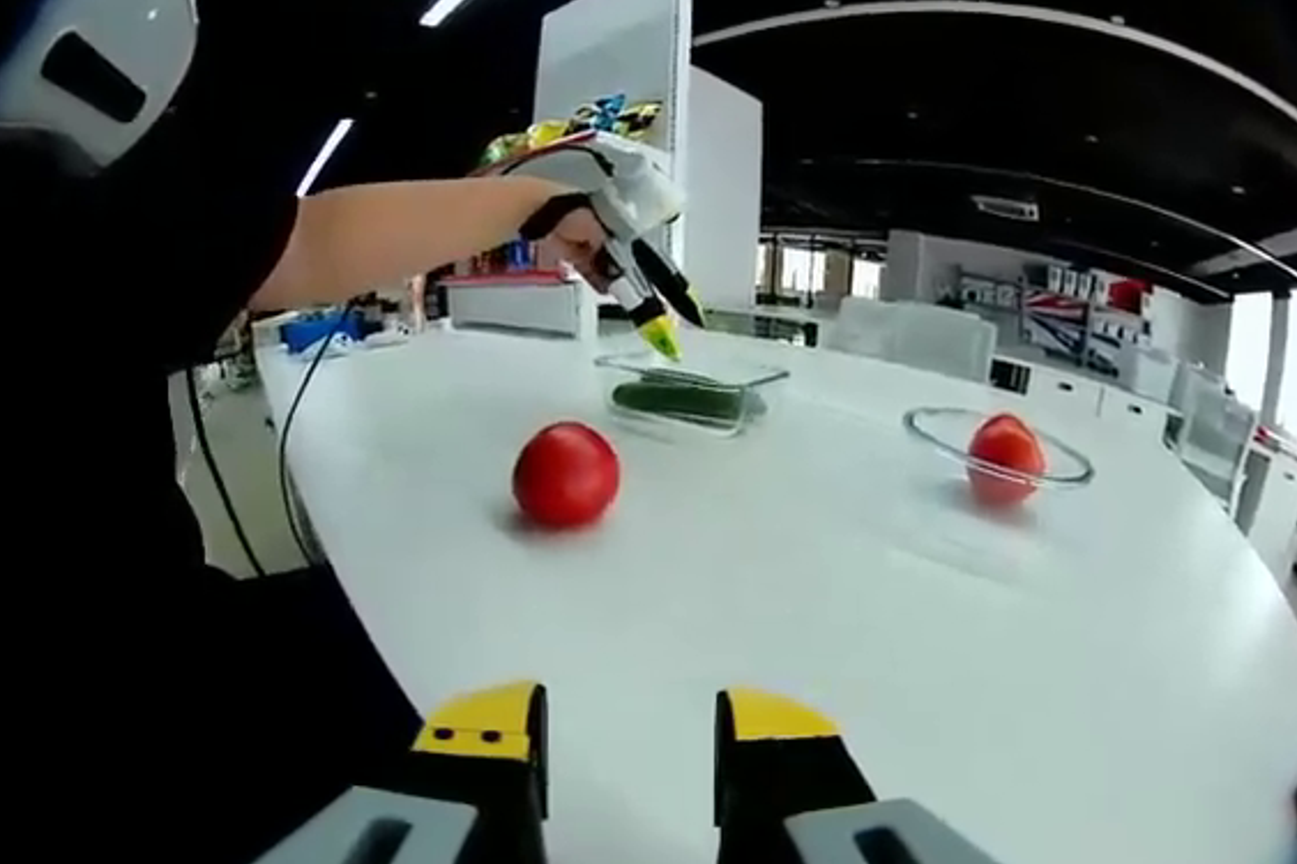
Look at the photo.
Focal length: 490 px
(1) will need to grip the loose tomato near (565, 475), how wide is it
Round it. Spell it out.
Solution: Seven centimetres
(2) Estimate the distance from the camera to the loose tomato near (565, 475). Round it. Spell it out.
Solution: Thirty centimetres
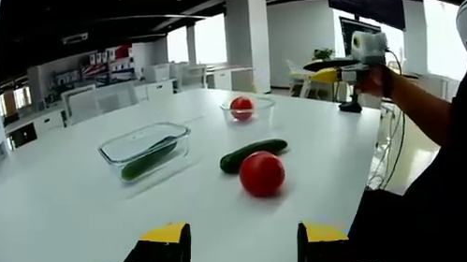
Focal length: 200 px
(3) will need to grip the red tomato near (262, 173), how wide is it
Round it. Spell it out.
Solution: Seven centimetres
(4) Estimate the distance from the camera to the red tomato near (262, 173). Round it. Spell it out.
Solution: Twenty-eight centimetres
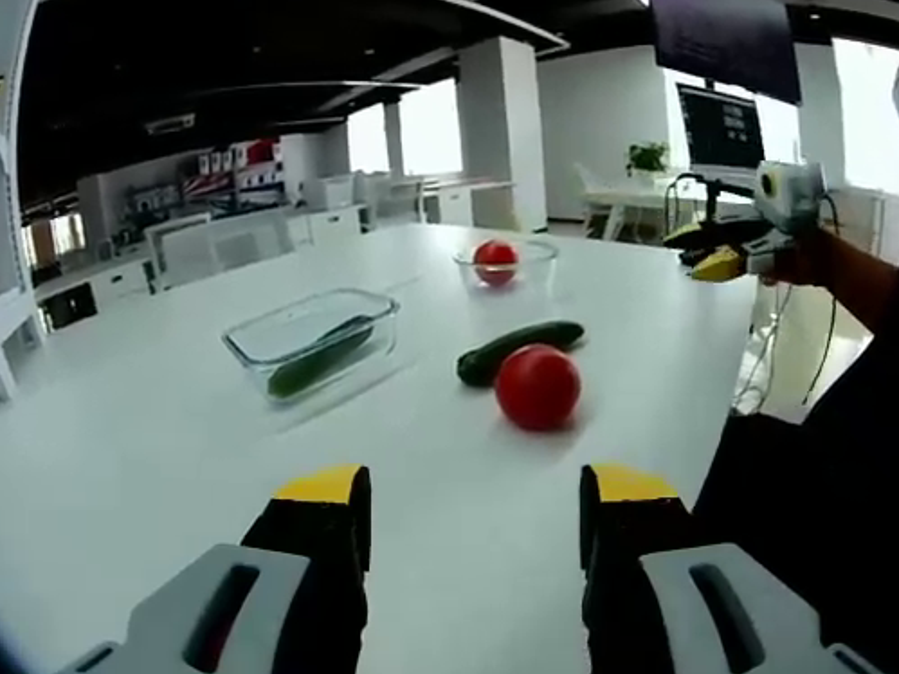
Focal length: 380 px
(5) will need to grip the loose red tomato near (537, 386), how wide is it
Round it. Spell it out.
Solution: Seven centimetres
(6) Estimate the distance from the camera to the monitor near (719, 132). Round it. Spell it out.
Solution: Eighty-one centimetres
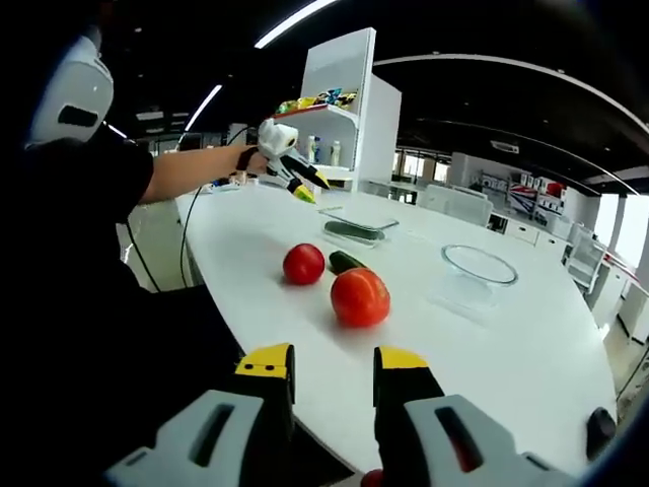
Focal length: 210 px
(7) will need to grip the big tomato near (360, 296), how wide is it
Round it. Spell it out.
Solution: Seven centimetres
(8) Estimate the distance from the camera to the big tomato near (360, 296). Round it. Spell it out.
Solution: Twenty-four centimetres
